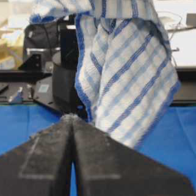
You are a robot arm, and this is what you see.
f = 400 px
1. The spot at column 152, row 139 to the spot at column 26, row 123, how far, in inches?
9.3 inches
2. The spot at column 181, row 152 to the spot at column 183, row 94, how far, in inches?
9.6 inches
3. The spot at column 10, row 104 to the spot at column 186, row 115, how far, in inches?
14.0 inches
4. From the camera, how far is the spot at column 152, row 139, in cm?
71.0 centimetres
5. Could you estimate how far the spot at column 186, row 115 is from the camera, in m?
0.789 metres
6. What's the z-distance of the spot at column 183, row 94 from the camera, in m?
0.894 metres
